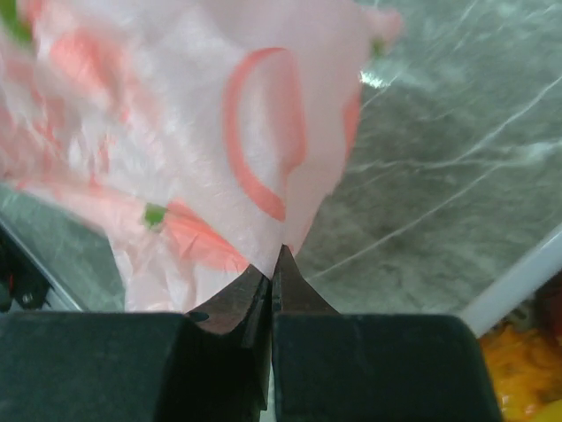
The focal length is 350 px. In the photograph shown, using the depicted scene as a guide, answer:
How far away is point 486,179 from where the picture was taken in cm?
24.4

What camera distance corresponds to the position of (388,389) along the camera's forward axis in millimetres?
30

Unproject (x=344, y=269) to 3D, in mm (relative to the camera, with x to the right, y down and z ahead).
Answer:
(55, 50, 301)

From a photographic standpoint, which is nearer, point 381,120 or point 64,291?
point 381,120

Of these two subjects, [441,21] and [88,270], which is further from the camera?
[88,270]

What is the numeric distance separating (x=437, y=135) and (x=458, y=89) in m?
0.034

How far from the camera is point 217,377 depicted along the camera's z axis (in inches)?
1.99

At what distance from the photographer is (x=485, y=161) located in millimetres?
243

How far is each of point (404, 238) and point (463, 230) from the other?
4.3 cm

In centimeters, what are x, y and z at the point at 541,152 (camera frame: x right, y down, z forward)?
(17.5, -4.0, 22.8)

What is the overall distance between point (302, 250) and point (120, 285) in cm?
25.1

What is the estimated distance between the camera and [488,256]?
0.821 feet

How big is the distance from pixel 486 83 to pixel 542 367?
17.9 cm

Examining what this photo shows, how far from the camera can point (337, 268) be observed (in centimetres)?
30.3

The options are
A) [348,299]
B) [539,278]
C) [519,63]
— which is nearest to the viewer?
[539,278]

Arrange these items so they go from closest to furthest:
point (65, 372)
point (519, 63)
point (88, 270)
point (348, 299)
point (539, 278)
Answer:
point (65, 372) < point (539, 278) < point (519, 63) < point (348, 299) < point (88, 270)

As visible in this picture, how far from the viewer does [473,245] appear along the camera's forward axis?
0.832 feet

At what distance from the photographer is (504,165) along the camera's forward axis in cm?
23.8

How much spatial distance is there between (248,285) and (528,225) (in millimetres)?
229

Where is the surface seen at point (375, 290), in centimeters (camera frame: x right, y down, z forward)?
(8.0, 6.7, 29.1)

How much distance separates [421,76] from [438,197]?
0.090 meters

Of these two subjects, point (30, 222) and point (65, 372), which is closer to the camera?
point (65, 372)

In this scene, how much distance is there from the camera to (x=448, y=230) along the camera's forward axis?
260 millimetres
